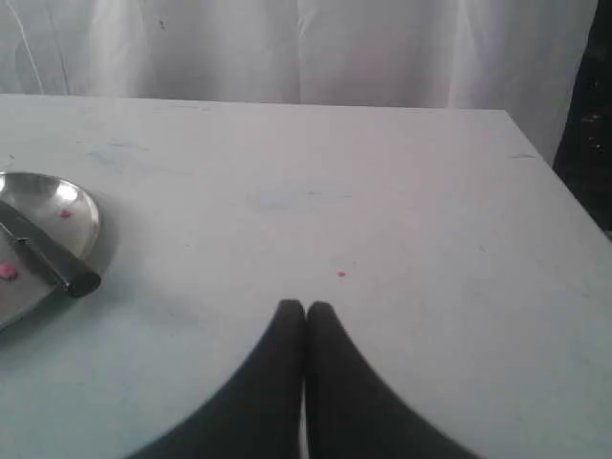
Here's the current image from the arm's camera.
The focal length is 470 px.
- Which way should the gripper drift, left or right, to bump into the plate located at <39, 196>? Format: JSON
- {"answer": "left"}
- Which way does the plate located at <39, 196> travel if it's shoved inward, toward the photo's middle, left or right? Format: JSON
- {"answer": "right"}
